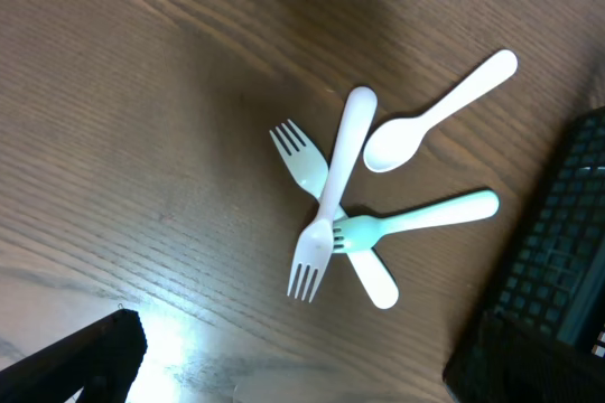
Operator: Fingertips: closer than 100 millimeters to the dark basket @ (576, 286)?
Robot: No
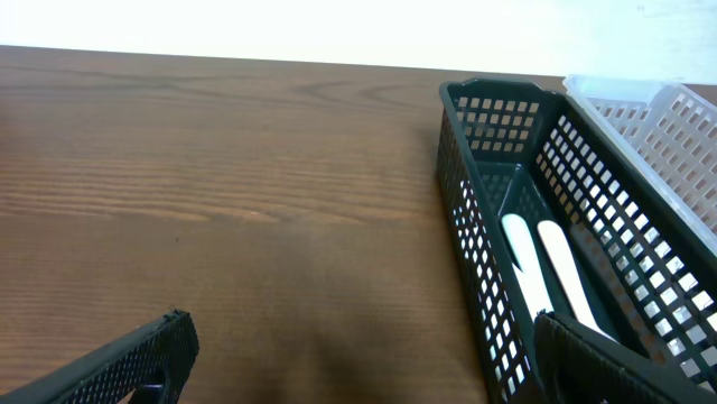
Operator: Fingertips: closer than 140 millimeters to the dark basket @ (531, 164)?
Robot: No
